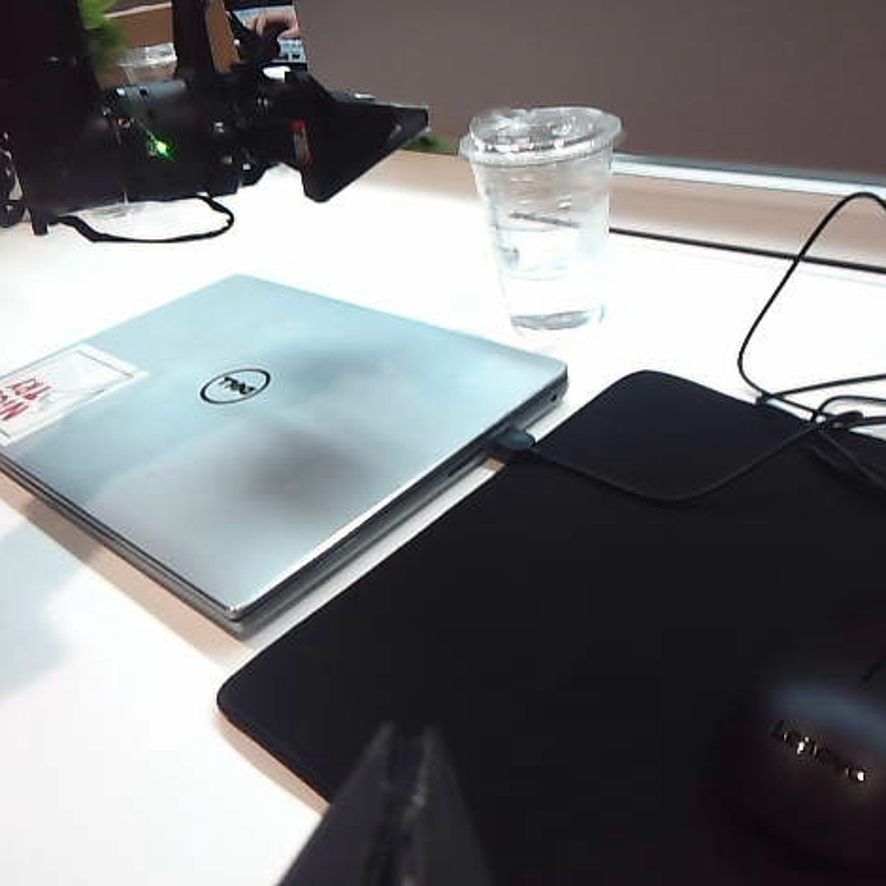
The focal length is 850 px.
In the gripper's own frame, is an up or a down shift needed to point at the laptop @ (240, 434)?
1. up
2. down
2. down
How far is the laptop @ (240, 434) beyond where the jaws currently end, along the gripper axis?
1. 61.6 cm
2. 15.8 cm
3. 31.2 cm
3. 31.2 cm
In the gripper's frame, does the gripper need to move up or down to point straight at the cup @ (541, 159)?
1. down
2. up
1. down
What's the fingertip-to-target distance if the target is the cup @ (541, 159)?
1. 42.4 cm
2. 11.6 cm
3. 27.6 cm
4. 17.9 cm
1. 42.4 cm
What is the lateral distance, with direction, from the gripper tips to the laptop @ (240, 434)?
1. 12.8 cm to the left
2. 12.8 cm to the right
1. 12.8 cm to the left
